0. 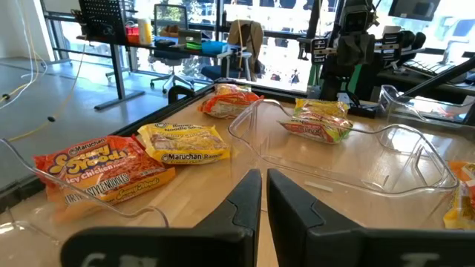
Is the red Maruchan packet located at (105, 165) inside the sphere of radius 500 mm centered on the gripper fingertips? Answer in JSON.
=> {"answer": true}
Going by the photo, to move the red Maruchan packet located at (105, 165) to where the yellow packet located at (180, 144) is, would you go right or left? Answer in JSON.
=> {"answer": "right"}
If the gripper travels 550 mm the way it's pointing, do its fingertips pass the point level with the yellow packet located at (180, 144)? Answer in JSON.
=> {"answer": true}
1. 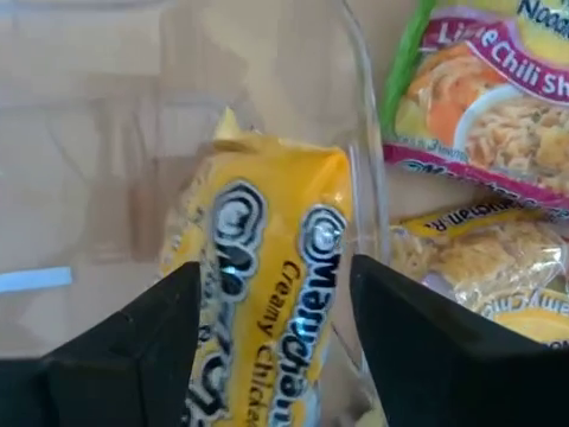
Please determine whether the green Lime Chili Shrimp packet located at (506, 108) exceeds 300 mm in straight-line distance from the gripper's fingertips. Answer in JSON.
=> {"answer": false}
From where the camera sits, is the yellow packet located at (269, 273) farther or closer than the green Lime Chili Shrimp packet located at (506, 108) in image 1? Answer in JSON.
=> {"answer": "closer"}
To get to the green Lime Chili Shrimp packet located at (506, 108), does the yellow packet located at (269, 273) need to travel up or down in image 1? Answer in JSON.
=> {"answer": "up"}
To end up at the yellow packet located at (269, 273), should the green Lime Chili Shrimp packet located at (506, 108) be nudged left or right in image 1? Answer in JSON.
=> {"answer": "left"}
